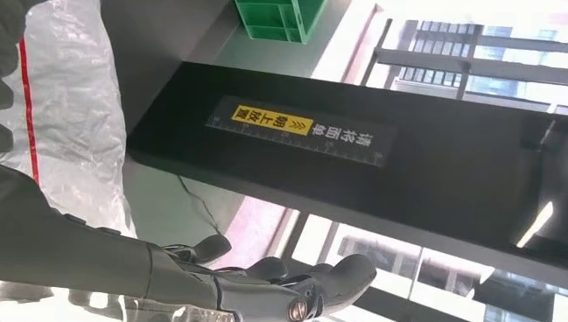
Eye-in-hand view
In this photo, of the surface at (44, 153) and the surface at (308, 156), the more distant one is the surface at (308, 156).
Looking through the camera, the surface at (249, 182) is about 374mm away.
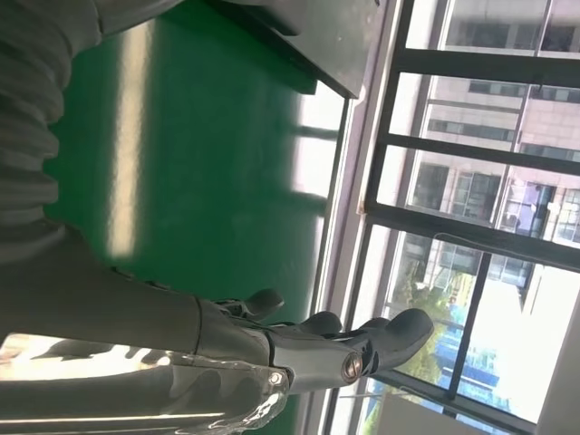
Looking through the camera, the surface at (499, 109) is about 2613mm away.
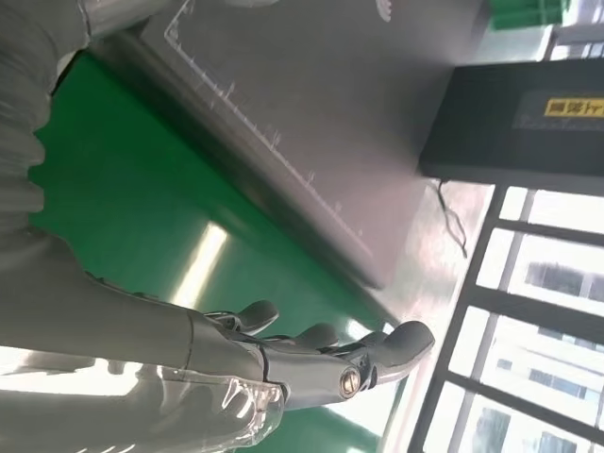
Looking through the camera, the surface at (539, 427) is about 2311mm away.
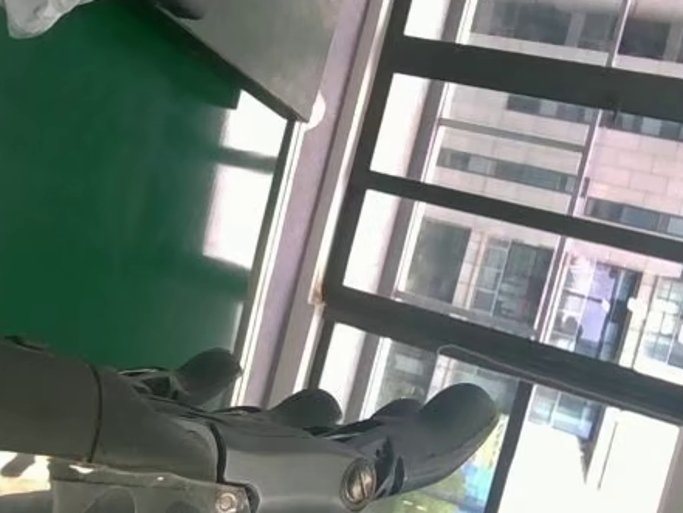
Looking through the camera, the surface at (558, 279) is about 2789mm away.
